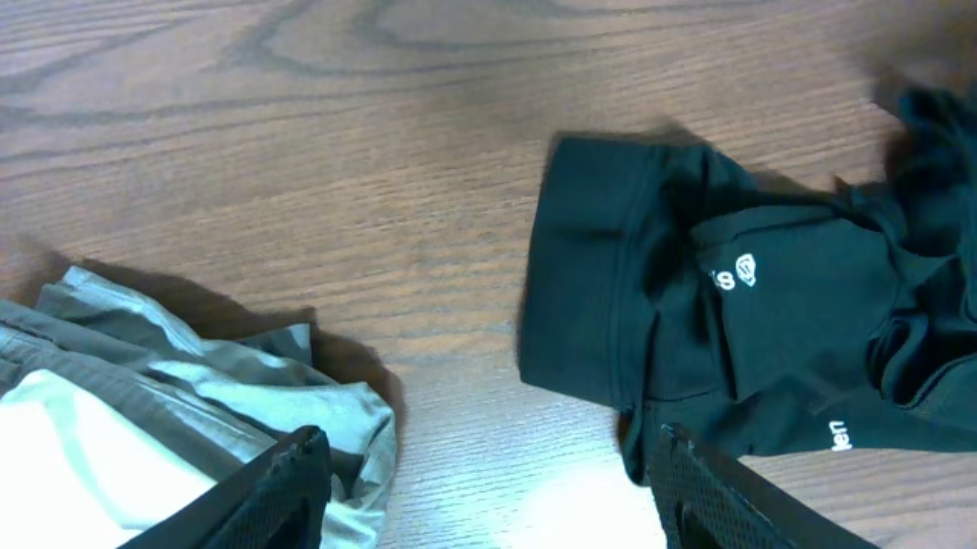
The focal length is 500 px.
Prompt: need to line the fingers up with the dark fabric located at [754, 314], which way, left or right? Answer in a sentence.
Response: Measured against the claw, the dark fabric located at [754, 314] lies right.

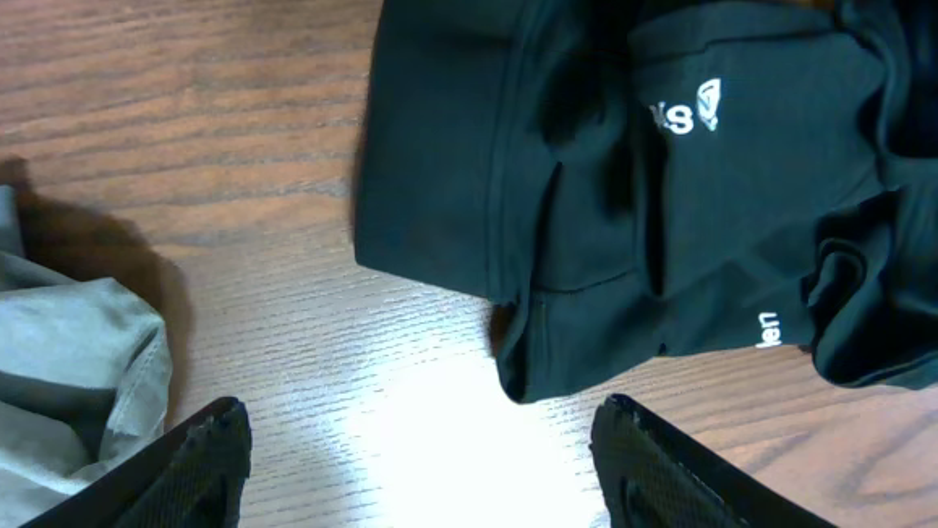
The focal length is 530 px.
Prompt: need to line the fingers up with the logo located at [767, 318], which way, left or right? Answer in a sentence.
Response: Measured against the claw, the logo located at [767, 318] lies right.

